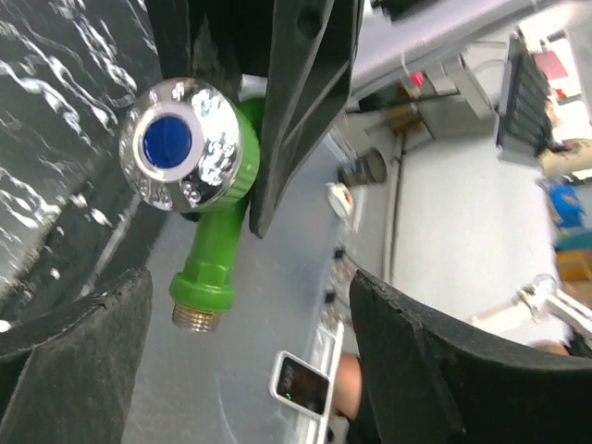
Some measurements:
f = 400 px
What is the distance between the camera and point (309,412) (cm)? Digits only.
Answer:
72.1
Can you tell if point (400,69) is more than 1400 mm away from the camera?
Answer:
no
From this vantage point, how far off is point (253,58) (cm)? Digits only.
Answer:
17.6
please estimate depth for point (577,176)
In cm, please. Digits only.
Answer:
242.9
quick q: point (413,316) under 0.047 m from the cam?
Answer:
no
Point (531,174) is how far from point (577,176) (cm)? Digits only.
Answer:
24.8
